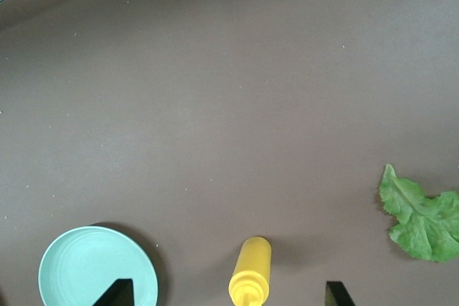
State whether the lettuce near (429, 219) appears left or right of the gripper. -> right
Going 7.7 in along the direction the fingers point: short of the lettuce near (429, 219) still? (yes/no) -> yes
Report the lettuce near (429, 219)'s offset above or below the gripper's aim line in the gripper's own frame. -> down 2.0 in
